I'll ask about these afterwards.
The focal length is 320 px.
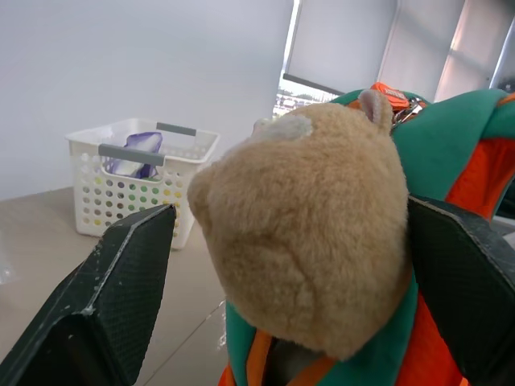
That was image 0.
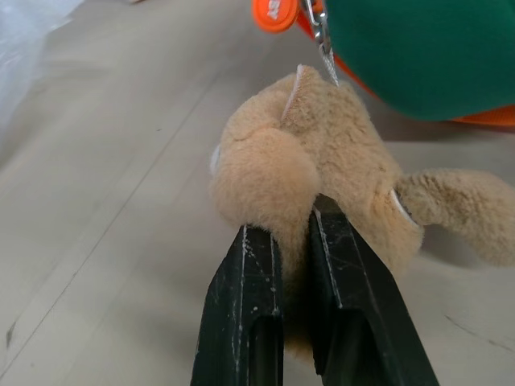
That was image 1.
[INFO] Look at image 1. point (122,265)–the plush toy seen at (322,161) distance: 122mm.
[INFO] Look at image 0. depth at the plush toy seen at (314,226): 76mm.
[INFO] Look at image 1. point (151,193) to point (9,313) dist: 99mm.
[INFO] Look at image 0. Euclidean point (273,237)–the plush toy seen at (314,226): 10mm.
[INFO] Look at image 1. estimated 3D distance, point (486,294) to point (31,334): 203mm.
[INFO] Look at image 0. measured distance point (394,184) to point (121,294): 74mm.
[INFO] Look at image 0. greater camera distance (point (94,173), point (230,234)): Point (94,173).
